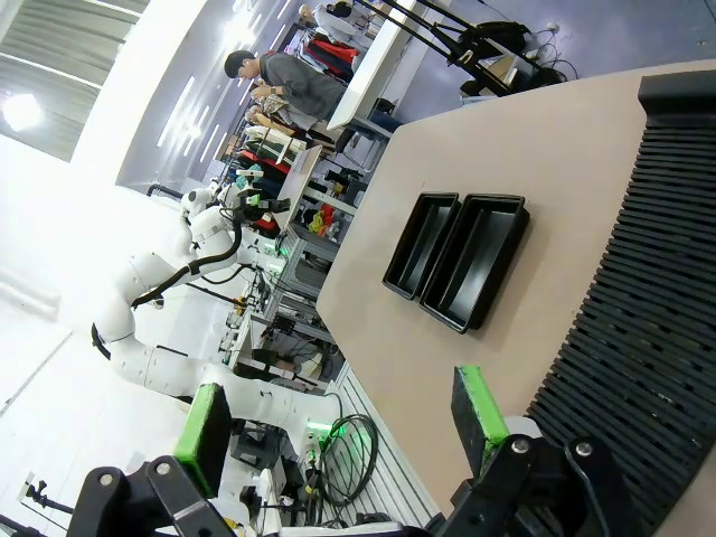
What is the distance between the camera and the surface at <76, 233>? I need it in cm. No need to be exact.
356
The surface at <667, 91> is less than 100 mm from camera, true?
no
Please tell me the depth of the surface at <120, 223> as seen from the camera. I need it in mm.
3691
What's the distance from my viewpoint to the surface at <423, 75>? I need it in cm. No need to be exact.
381
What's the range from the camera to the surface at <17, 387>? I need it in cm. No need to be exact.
248
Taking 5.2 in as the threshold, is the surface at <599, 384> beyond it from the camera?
yes
